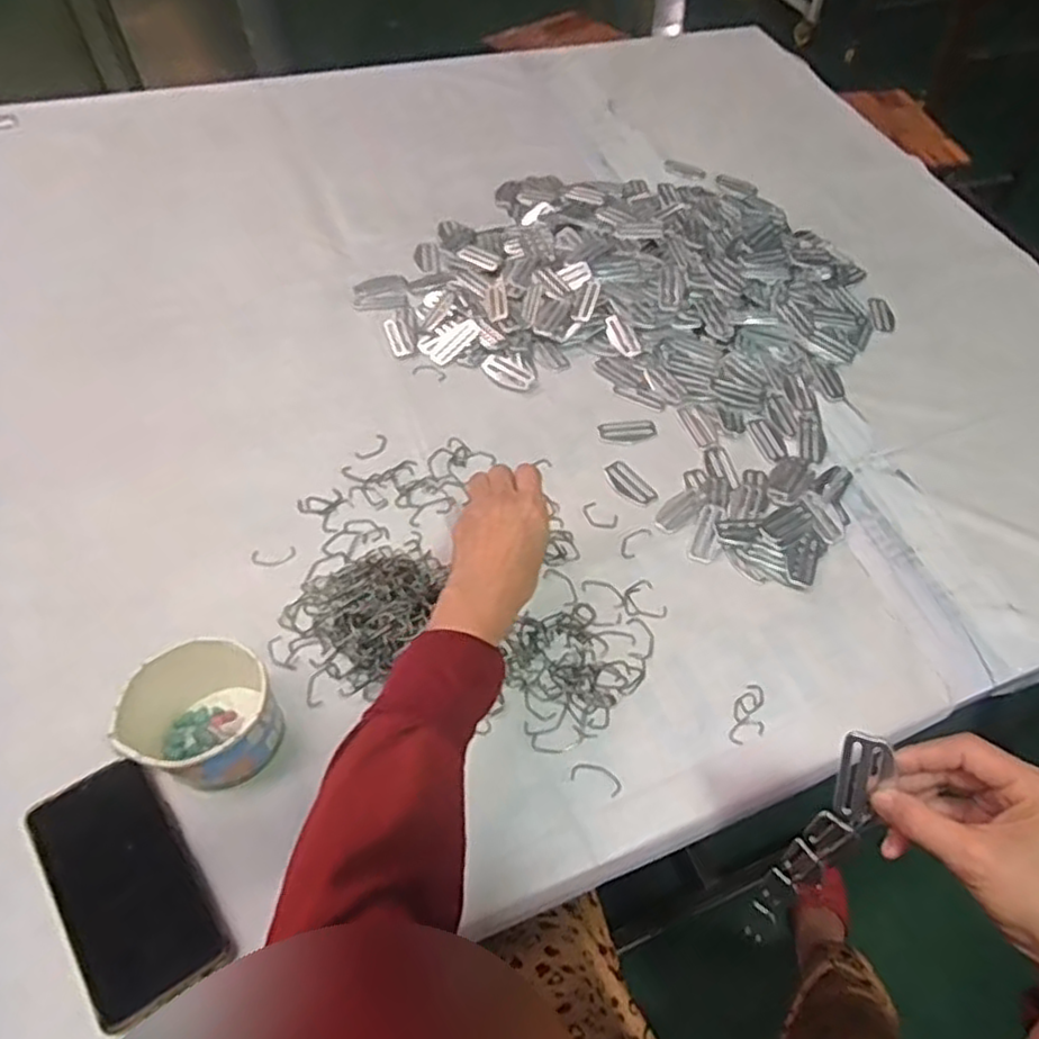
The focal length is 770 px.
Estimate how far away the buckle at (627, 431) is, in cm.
79.6
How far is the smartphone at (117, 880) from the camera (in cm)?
51.0
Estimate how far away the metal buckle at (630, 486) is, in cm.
75.2
